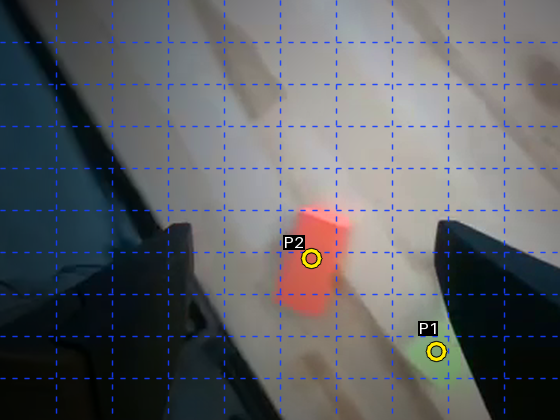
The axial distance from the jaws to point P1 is 12.5 centimeters.
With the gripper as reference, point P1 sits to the right.
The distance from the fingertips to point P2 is 20.5 centimeters.
